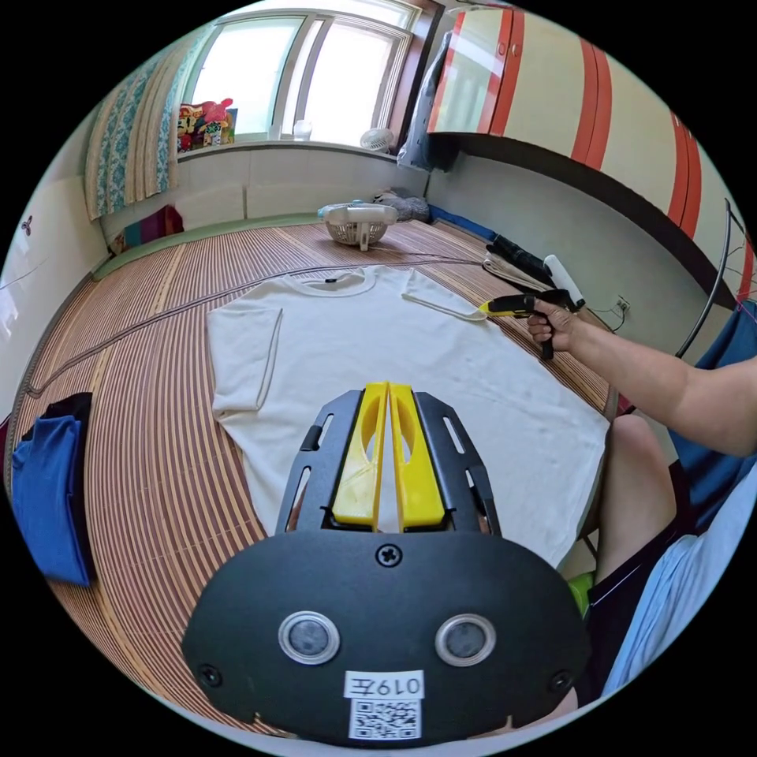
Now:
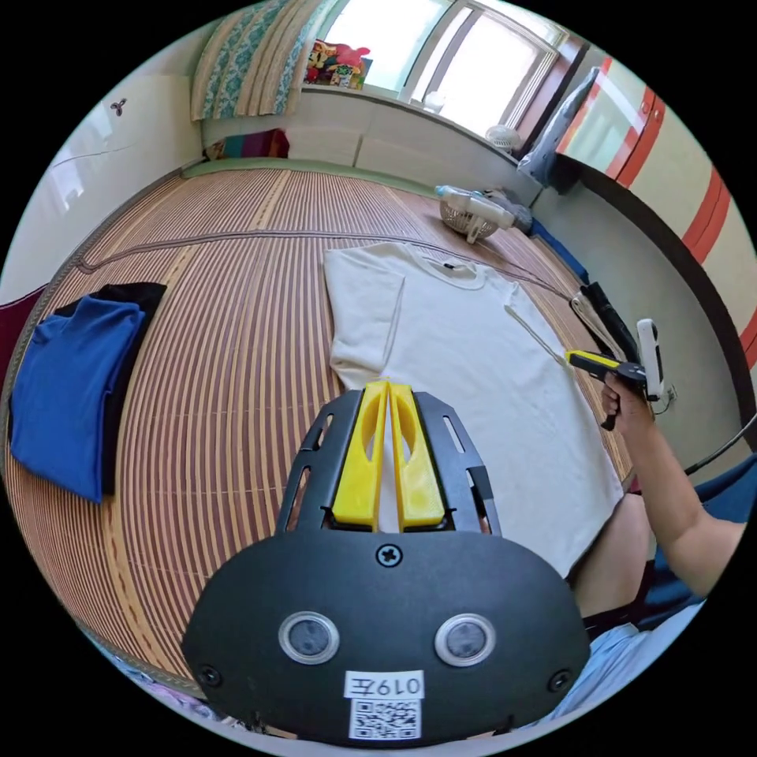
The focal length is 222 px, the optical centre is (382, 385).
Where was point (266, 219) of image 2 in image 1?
[163, 301]
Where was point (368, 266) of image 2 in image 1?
[246, 313]
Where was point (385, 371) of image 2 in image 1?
[264, 406]
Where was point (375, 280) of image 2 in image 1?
[253, 323]
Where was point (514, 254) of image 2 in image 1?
[414, 244]
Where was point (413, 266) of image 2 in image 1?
[293, 295]
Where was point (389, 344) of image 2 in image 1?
[267, 379]
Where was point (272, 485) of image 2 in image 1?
[192, 542]
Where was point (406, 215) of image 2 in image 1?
[293, 248]
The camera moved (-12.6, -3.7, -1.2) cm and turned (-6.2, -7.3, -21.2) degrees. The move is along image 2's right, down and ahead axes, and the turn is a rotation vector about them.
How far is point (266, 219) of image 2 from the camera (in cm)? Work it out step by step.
Match in image 1: (163, 301)
Lens distortion: too large to triangulate
Estimated depth ≈ 48.8 cm
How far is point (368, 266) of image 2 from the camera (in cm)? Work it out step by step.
Match in image 1: (246, 313)
Lens distortion: too large to triangulate
Estimated depth ≈ 43.0 cm
